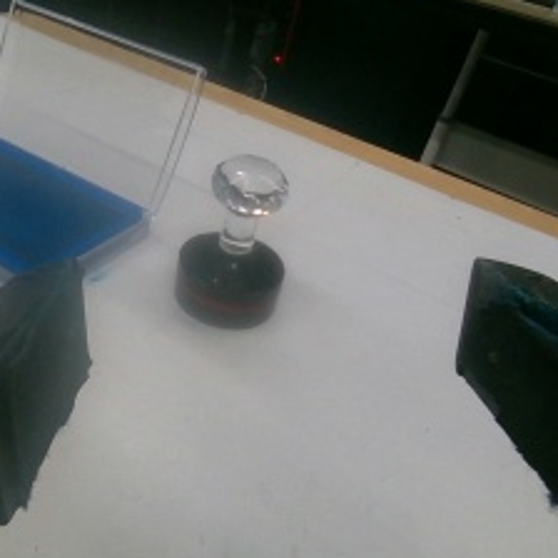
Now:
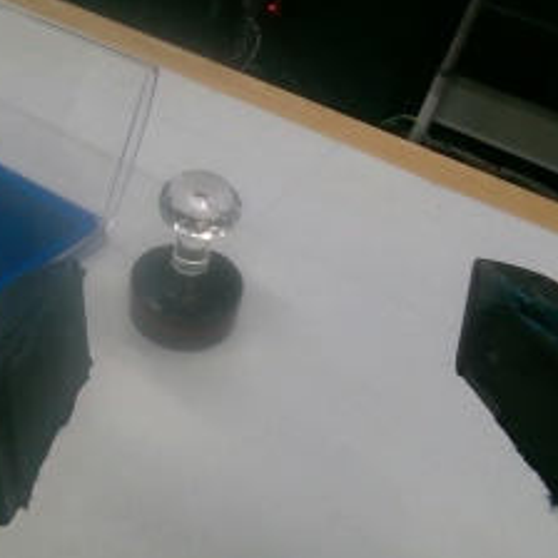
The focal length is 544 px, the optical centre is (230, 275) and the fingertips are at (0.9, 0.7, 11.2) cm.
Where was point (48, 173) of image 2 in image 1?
[95, 170]
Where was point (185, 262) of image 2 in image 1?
[232, 243]
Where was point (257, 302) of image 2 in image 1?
[295, 290]
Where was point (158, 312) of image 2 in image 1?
[205, 289]
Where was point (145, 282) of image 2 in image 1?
[193, 262]
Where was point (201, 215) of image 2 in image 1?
[254, 190]
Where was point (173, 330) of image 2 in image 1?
[220, 306]
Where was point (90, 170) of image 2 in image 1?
[134, 173]
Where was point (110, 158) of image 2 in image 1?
[152, 164]
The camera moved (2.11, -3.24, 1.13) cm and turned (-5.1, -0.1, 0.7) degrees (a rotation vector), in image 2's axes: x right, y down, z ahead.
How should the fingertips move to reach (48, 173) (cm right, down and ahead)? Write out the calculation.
Match in image 1: (95, 170)
Lens distortion: small
Corrected for the turn = (95, 170) rotated by (5.1, 0.1, -0.7) degrees = (92, 121)
Shift in y = 121 − 173 = -52 px
Pixels from centre = 121 − 275 = -154 px
Depth = (focal length × move down − pixels from centre × move ahead) / shift = (544 × (-3.24) − (-154) × 1.13) / (-52) = (-1762.56 − (-174.02)) / (-52) = -1588.54 / (-52) = 30.5 cm
Right of the camera = (x − centre x) × depth / focal length = (48 − 230) × 30.5 / 544 = -10.2 cm
Down from the camera = (y − centre y) × depth / focal length = (173 − 275) × 30.5 / 544 = -5.7 cm
From the fingertips = (right, down, depth) − fingertips = (-10.2, -5.7, 30.5) − (0.9, 0.7, 11.2) = (-11.1, -6.4, 19.3) cm
Between the fingers? no
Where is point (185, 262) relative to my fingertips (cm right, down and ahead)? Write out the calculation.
Match in image 1: (232, 243)
Lens distortion: small
Corrected for the turn = (232, 243) rotated by (5.1, 0.1, -0.7) degrees = (232, 194)
Shift in y = 194 − 262 = -68 px
Pixels from centre = 194 − 275 = -81 px
Depth = (focal length × move down − pixels from centre × move ahead) / shift = (544 × (-3.24) − (-81) × 1.13) / (-68) = (-1762.56 − (-91.53)) / (-68) = -1671.03 / (-68) = 24.6 cm
Right of the camera = (x − centre x) × depth / focal length = (185 − 230) × 24.6 / 544 = -2.0 cm
Down from the camera = (y − centre y) × depth / focal length = (262 − 275) × 24.6 / 544 = -0.6 cm
From the fingertips = (right, down, depth) − fingertips = (-2.0, -0.6, 24.6) − (0.9, 0.7, 11.2) = (-2.9, -1.3, 13.4) cm
Between the fingers? no
